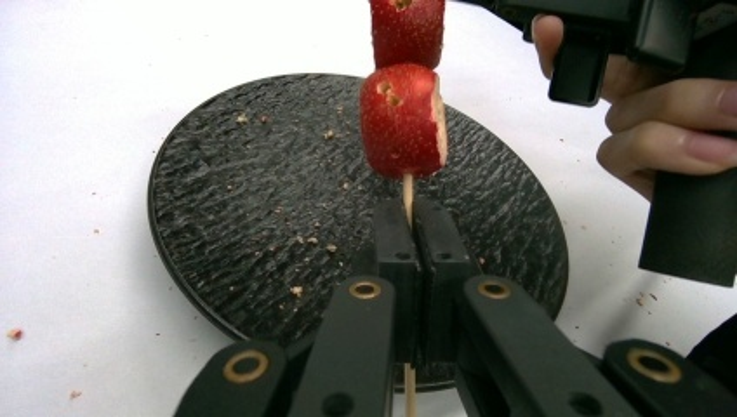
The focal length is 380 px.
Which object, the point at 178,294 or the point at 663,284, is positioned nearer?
the point at 178,294

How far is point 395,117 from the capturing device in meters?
0.089

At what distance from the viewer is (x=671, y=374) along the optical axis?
0.054m

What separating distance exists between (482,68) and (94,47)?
1.096ft

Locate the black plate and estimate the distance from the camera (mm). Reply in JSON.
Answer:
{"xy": [235, 216], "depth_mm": 170}

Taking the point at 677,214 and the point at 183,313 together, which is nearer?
the point at 677,214

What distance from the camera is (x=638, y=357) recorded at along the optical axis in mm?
58

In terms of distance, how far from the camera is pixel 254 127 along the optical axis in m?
0.214

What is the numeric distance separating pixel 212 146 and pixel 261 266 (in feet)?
0.247

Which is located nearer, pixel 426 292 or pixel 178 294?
pixel 426 292

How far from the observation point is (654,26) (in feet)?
0.344

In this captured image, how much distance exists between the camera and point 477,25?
479 mm

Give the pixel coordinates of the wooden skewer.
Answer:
(405, 191)

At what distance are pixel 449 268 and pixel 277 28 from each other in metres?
0.332

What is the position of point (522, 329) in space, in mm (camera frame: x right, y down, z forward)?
(25, 19, 60)

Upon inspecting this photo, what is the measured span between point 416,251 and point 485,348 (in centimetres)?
3.1

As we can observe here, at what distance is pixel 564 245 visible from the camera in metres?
0.194

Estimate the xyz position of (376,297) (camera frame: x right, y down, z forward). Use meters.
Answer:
(0.001, 0.016, 0.069)

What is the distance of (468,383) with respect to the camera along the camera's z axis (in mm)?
74
